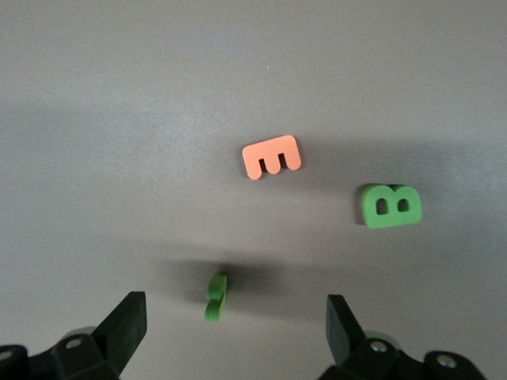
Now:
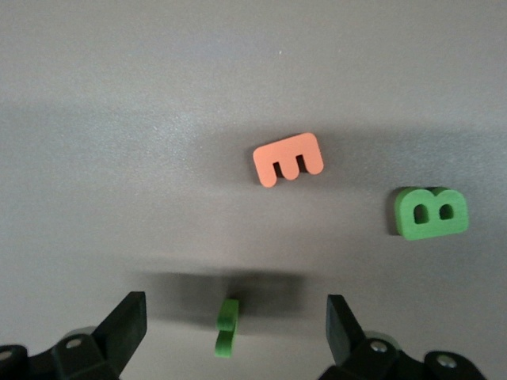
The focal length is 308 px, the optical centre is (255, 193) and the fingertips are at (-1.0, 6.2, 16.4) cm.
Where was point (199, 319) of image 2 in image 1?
[191, 292]
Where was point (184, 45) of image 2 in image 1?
[187, 58]
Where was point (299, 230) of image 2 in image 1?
[280, 218]
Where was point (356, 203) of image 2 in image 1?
[329, 195]
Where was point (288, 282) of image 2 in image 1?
[270, 262]
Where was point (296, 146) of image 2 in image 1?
[279, 146]
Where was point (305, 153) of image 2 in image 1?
[286, 152]
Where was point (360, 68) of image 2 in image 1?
[334, 82]
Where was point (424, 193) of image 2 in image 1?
[385, 189]
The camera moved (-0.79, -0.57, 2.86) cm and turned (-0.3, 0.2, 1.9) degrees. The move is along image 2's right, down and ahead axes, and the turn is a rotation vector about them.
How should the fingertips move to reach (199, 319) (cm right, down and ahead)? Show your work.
Same point in image 1: (191, 292)
Lens distortion: small
With the camera's turn undone = (191, 292) rotated by (0.3, -0.2, -1.9) degrees = (193, 292)
Parallax in y = 292 - 319 = -27 px
Pixels from centre = 292 - 193 = 99 px
Depth = (focal length × move down - pixels from centre × move ahead) / parallax = (308 × (-0.57) - 99 × 2.86) / (-27) = (-175.56 - 283.14) / (-27) = -458.7 / (-27) = 17.0 cm
Right of the camera = (x - centre x) × depth / focal length = (199 - 255) × 17.0 / 308 = -3.1 cm
Down from the camera = (y - centre y) × depth / focal length = (319 - 193) × 17.0 / 308 = 7.0 cm
Offset = (right, down, depth) - fingertips = (-3.1, 7.0, 17.0) - (-1.0, 6.2, 16.4) = (-2.1, 0.8, 0.6) cm
Would the fingertips close on that exact spot? maybe
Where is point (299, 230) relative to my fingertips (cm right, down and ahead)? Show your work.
Same point in image 1: (280, 218)
Lens distortion: small
With the camera's turn undone = (280, 218) rotated by (0.3, -0.2, -1.9) degrees = (280, 216)
Parallax in x = 280 - 299 = -19 px
Pixels from centre = 280 - 255 = 25 px
Depth = (focal length × move right - pixels from centre × move ahead) / parallax = (308 × (-0.79) - 25 × 2.86) / (-19) = (-243.32 - 71.5) / (-19) = -314.82 / (-19) = 16.6 cm
Right of the camera = (x - centre x) × depth / focal length = (299 - 255) × 16.6 / 308 = 2.4 cm
Down from the camera = (y - centre y) × depth / focal length = (230 - 193) × 16.6 / 308 = 2.0 cm
Offset = (right, down, depth) - fingertips = (2.4, 2.0, 16.6) - (-1.0, 6.2, 16.4) = (3.4, -4.2, 0.2) cm
Would the fingertips close on that exact spot? no
